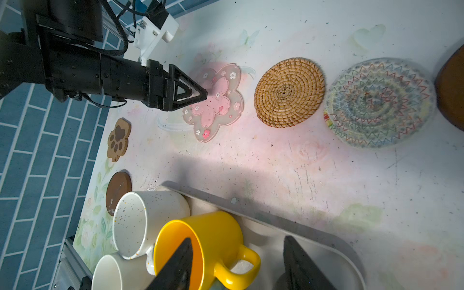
Which word wrongly describes where the pale woven round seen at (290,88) is relative to the speckled cream mug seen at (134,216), right or left?
Answer:
left
Would shoving the speckled cream mug leftward bring it closer to the middle of the picture?
Answer:
no
On a round trip from its current spot to the pale woven round and back, does the gripper's return leg head left in the camera view?
Answer:
yes
